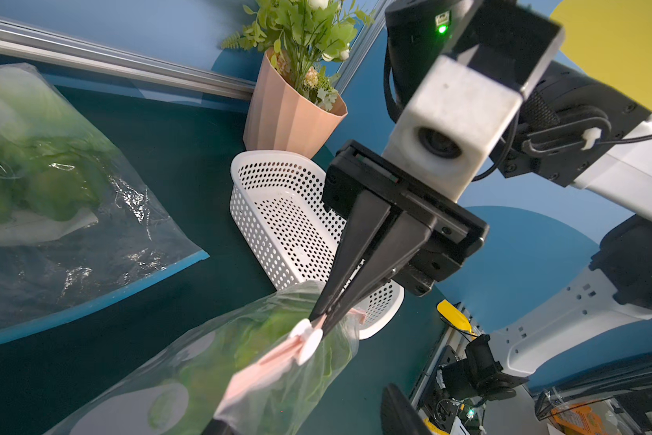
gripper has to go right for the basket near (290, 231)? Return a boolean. false
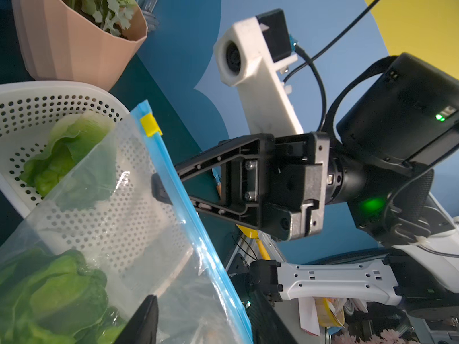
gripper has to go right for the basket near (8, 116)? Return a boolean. false
